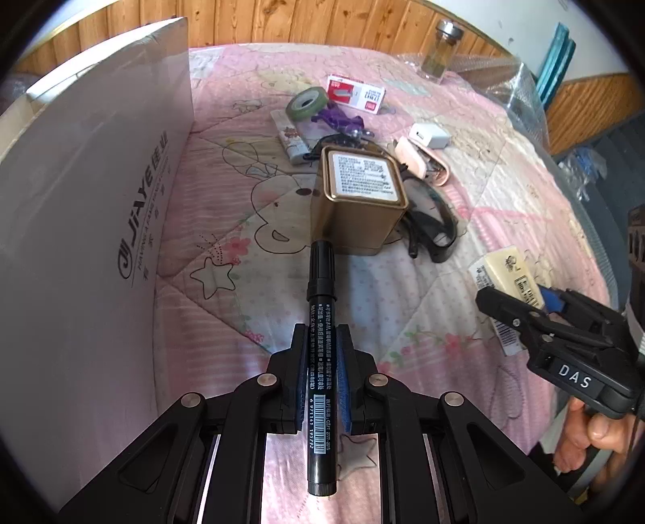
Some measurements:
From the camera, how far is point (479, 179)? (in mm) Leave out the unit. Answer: 247
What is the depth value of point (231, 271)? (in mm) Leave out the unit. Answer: 141
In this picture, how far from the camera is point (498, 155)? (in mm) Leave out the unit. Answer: 308
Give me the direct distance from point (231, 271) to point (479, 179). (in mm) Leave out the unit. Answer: 293
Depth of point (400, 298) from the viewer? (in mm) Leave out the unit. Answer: 152
